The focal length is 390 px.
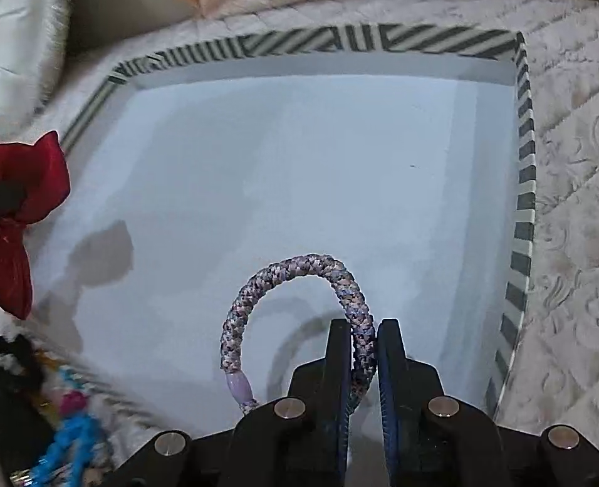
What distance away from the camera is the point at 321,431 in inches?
3.00

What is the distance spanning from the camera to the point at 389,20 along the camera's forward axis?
0.26 metres

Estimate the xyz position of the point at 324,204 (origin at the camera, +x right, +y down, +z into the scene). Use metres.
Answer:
(0.012, -0.019, 0.187)

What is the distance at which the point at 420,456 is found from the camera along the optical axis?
6.7 cm

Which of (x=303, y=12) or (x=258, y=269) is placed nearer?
(x=258, y=269)

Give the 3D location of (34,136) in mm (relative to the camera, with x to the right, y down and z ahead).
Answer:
(-358, -136, 412)

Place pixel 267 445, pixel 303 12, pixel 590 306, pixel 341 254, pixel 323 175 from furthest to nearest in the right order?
pixel 303 12
pixel 323 175
pixel 341 254
pixel 590 306
pixel 267 445

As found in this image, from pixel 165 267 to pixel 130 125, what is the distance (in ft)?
0.54

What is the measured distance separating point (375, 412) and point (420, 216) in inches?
3.41

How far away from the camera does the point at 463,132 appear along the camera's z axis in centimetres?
17.9

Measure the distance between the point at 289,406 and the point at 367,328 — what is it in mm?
45

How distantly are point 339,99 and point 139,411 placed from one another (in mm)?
206

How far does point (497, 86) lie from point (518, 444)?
191 mm

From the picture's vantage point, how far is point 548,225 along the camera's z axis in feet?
0.47

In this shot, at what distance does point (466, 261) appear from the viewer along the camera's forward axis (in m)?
0.15

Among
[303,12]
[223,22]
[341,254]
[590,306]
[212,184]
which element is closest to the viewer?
[590,306]

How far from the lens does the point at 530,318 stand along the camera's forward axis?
0.13m

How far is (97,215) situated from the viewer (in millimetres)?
256

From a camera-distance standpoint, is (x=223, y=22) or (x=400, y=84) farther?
(x=223, y=22)

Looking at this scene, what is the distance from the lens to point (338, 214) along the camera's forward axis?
182 mm

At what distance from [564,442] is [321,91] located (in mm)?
223

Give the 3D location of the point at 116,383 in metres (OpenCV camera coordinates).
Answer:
(-0.101, 0.075, 0.184)

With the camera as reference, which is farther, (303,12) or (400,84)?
(303,12)
